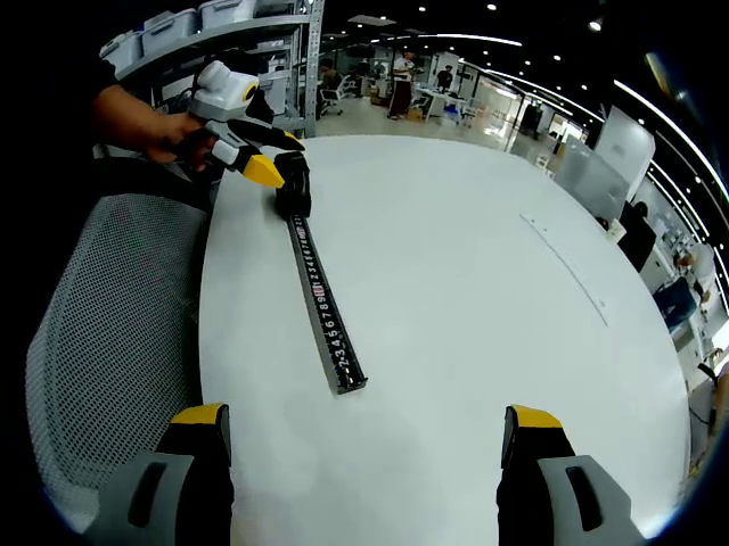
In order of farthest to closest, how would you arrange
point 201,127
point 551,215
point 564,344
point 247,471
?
point 551,215 > point 564,344 > point 201,127 > point 247,471

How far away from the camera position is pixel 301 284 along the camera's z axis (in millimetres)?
251

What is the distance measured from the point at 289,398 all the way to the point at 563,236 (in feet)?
1.93

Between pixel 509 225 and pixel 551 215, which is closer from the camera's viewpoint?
pixel 509 225

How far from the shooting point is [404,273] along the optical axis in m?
0.28

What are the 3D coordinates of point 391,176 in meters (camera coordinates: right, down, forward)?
(0.045, -0.209, 0.414)

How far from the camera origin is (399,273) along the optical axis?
0.28 meters

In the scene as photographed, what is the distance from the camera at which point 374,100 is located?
3.86 metres

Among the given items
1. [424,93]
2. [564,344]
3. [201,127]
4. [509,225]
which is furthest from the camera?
[424,93]

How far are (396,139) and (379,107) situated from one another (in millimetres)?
4648

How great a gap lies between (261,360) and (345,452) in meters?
0.11

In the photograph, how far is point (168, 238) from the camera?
9.11 inches

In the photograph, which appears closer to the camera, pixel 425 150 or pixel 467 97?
pixel 425 150

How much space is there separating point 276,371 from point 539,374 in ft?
0.92

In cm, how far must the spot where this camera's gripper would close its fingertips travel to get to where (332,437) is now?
7.8

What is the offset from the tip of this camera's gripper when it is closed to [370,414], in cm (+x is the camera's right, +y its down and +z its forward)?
(-0.1, 4.3, 5.6)

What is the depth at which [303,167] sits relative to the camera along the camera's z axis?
0.29 meters

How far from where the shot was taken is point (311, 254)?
269 millimetres

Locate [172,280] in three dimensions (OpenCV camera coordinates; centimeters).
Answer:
(-23.4, -1.0, 22.2)

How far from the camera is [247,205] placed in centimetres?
33.0

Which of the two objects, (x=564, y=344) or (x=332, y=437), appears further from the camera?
(x=564, y=344)

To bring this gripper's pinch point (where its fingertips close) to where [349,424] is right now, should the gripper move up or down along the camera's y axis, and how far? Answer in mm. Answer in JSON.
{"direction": "down", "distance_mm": 49}

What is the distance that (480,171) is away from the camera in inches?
20.09

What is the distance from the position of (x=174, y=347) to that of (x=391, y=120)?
14.139ft

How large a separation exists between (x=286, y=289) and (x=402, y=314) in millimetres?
124

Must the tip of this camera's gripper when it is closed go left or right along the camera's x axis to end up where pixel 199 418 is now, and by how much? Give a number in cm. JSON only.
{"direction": "left", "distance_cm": 8.3}

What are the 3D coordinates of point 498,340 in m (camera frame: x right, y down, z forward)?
(0.145, 0.057, 0.235)
